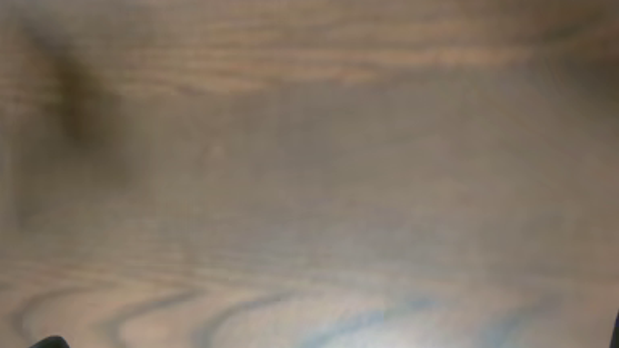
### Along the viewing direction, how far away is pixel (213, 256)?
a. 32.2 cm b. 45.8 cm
b

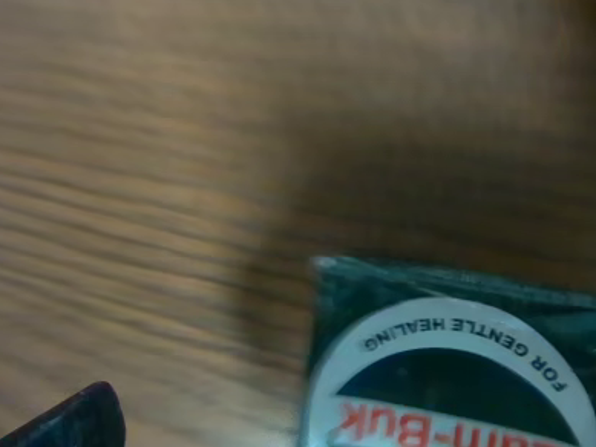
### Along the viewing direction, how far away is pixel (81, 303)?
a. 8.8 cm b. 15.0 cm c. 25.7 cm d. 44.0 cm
b

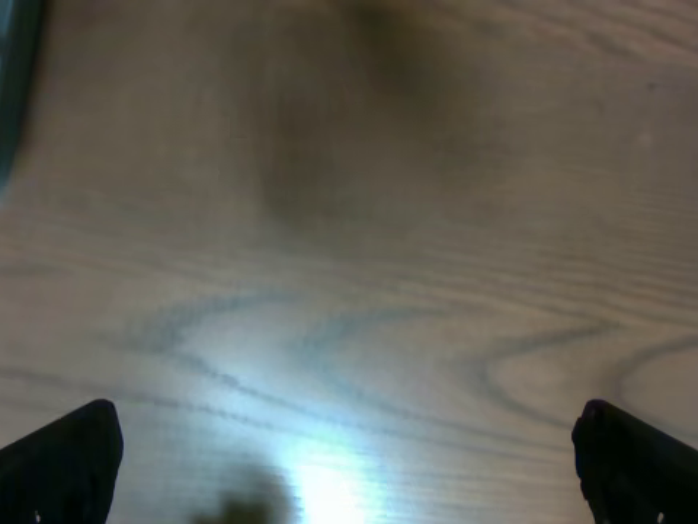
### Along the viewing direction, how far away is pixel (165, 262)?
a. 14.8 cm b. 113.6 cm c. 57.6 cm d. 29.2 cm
d

